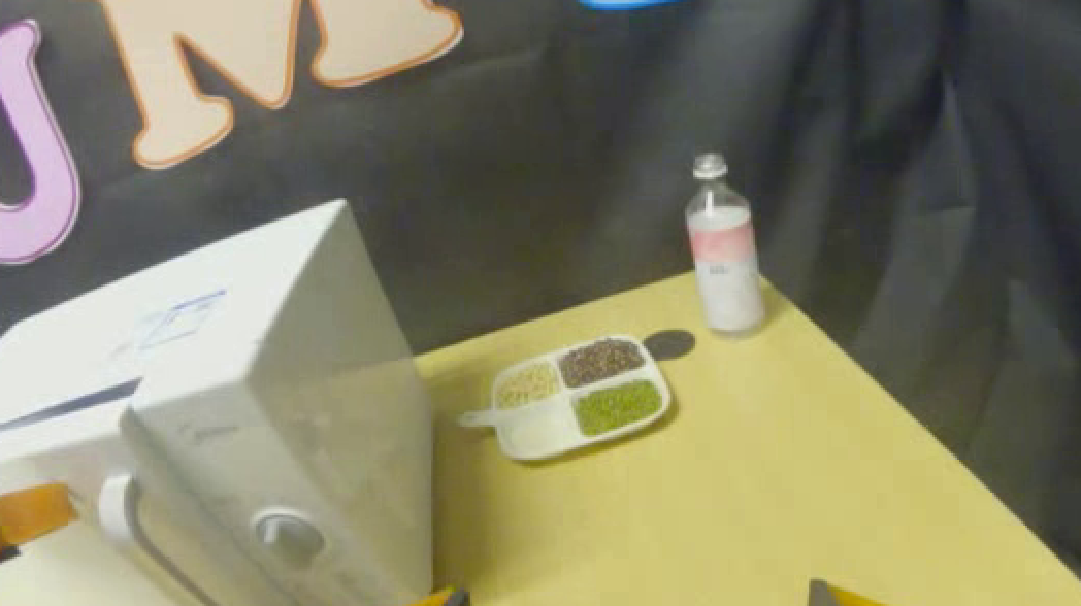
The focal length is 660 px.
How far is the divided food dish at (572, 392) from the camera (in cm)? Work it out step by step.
Actual span ~ 17.1 cm
Opposite edges: (487, 426), (662, 371)
Apparent span = sqrt((662 - 487)**2 + (426 - 371)**2) = 183 px
Depth = focal length * actual span / apparent span = 660 * 17.1 / 183 = 61.7 cm
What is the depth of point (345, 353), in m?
0.423
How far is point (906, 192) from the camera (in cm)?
82.5
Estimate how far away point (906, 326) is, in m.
0.902
